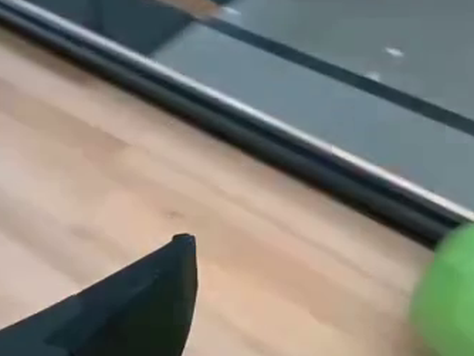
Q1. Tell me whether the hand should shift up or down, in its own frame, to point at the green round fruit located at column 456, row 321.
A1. down

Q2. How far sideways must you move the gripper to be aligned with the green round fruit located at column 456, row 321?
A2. right by 5.1 centimetres

